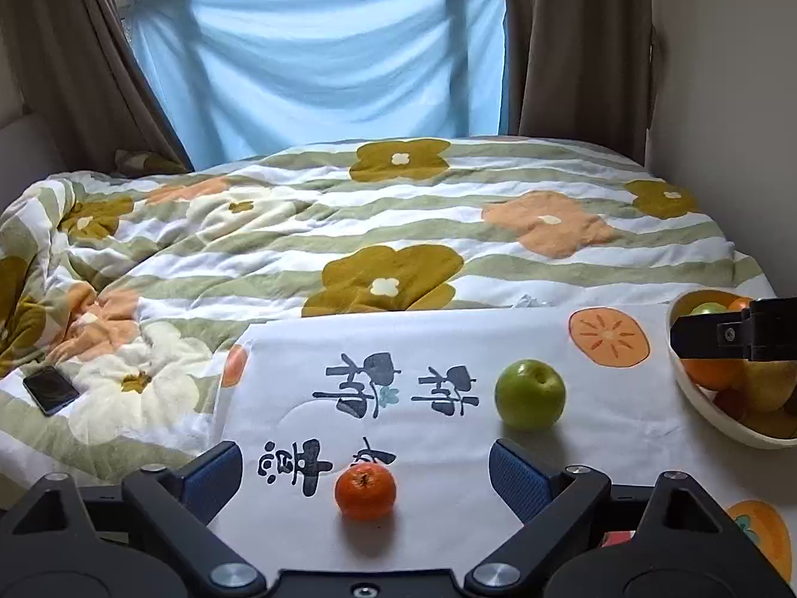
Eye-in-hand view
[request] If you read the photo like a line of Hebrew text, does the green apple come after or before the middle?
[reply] Before.
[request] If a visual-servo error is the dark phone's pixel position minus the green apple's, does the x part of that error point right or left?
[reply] Left.
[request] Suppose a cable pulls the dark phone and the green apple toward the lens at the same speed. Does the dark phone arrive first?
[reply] No.
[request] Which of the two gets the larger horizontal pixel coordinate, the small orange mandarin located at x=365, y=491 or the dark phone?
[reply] The small orange mandarin.
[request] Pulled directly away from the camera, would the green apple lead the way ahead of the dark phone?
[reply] No.
